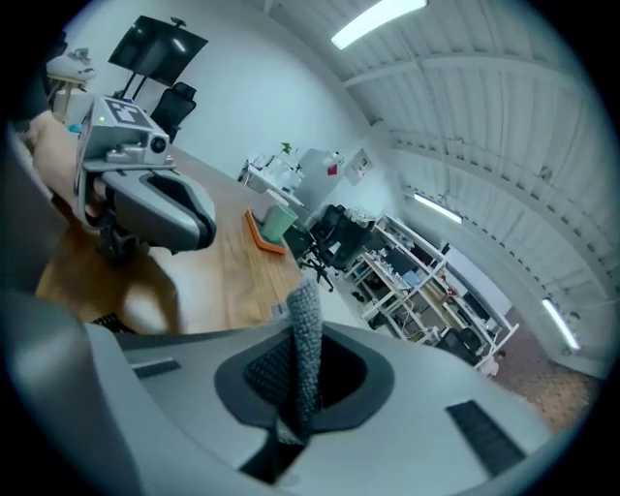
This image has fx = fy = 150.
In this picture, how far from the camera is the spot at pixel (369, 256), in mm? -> About 2971 mm from the camera.
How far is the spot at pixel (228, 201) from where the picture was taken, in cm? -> Close to 46.2 cm.
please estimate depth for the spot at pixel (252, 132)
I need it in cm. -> Roughly 181.8 cm from the viewpoint.
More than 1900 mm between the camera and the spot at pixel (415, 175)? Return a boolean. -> True
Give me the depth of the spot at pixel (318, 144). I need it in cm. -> 229.5 cm, roughly.
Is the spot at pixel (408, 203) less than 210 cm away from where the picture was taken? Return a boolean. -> False
